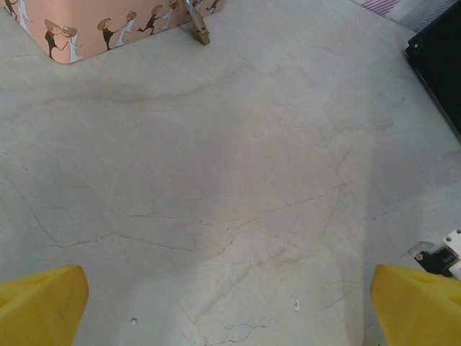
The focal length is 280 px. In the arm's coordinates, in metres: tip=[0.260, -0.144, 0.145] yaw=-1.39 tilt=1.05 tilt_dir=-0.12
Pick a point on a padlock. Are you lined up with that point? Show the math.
Padlock: at (196, 25)
Spot straight below the gripper: (142, 308)
Gap right in the picture ~ 0.011 m
Gap up in the picture ~ 0.271 m
Picture right, in the arm's axes = (cos(yaw), sin(yaw)) = (cos(-1.39), sin(-1.39)) = (0.180, -0.984)
Picture up, in the arm's axes = (-sin(yaw), cos(yaw)) = (0.984, 0.180)
Move = gap right * picture right + gap up * picture up = 0.011 * (0.180, -0.984) + 0.271 * (0.984, 0.180) = (0.269, 0.038) m
New position = tip + move = (0.260, -0.144) + (0.269, 0.038) = (0.529, -0.106) m
Distance to move = sqrt(0.269**2 + 0.038**2) = 0.272 m
Lined up (within 0.02 m)? 0.272 >= 0.02, so no
